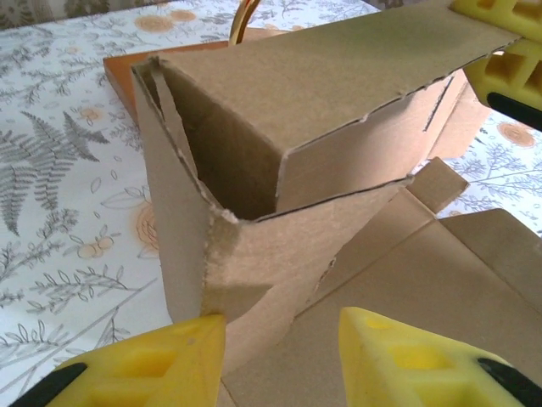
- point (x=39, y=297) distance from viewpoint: 0.167 m.
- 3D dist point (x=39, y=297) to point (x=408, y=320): 0.201 m.
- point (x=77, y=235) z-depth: 0.192 m.
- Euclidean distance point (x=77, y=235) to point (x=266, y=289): 0.147 m.
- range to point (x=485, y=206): 0.268 m.
